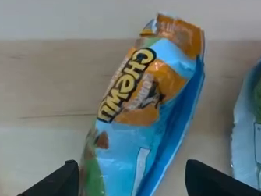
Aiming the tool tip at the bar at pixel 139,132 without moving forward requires 0.0 centimeters right and 1.8 centimeters up.
